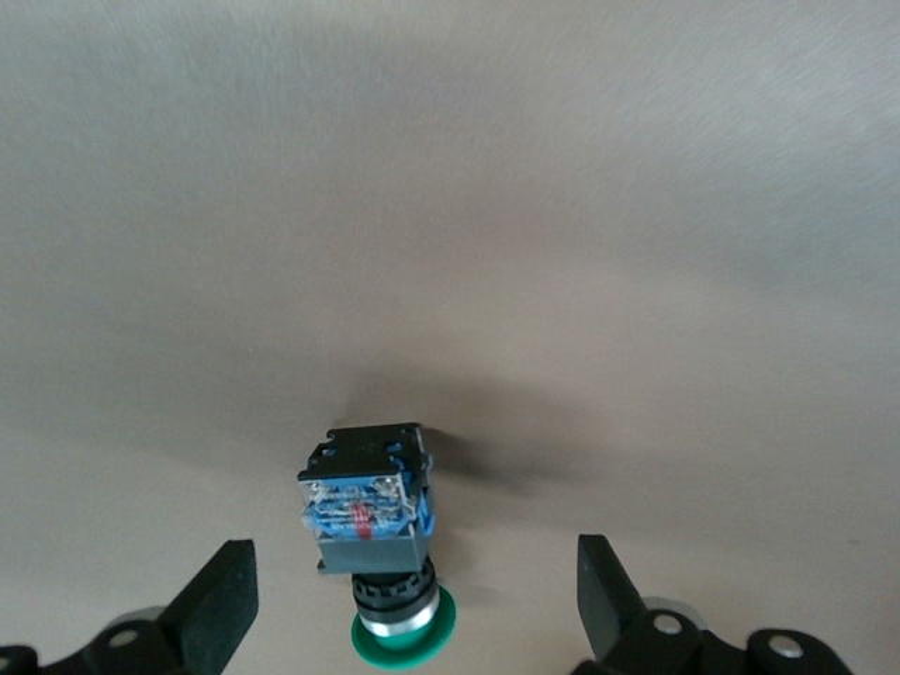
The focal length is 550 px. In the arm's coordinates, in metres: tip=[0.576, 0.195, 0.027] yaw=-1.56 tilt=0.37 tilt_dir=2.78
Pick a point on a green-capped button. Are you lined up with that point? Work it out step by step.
Green-capped button: pixel (373, 542)
Going straight down, the gripper lands at: (426, 522)
Offset right in the image ~ -0.016 m
Offset up in the image ~ -0.003 m
Image right, in the arm's axes = (cos(yaw), sin(yaw)) = (cos(-1.56), sin(-1.56)) = (0.011, -1.000)
Image up, in the arm's axes = (-sin(yaw), cos(yaw)) = (1.000, 0.011)
Move = offset right * image right + offset up * image up = -0.016 * (0.011, -1.000) + (-0.003) * (1.000, 0.011) = (-0.003, 0.016) m
Target = tip + move = (0.576, 0.195) + (-0.003, 0.016) = (0.573, 0.211) m
Length of the move = sqrt((-0.003)**2 + 0.016**2) = 0.016 m
Lined up (within 0.02 m)? 0.016 < 0.02, so yes
